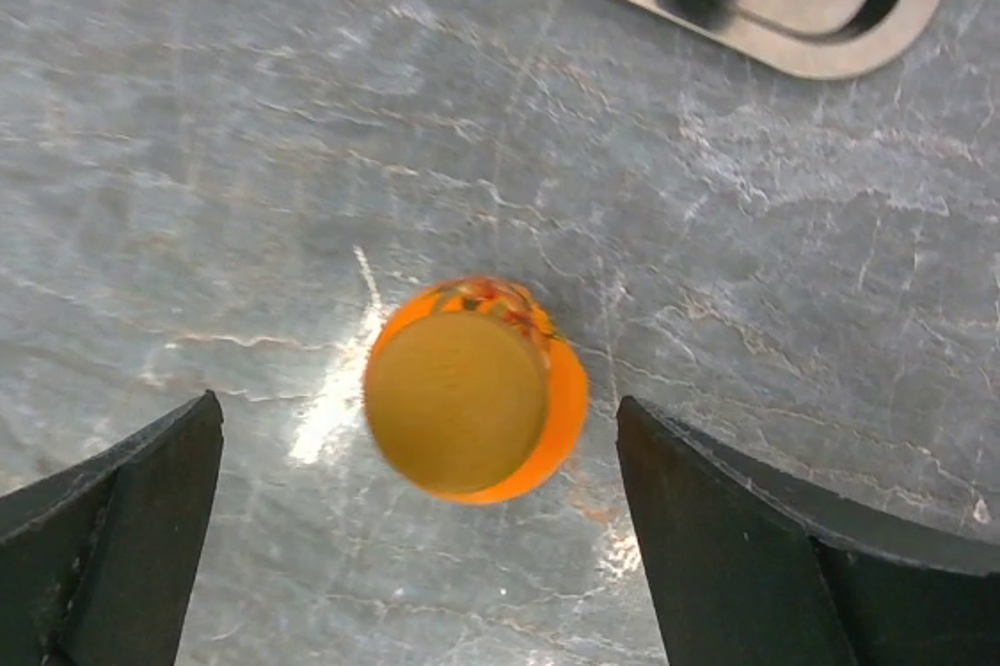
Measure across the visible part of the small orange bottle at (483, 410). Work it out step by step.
Real size ≈ 6.0 cm
Edges: (407, 302), (536, 485)
Apparent size = √((536 - 407)² + (485 - 302)²) = 224 px
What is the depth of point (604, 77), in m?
0.26
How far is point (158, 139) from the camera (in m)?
0.29
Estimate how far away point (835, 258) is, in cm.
24.7
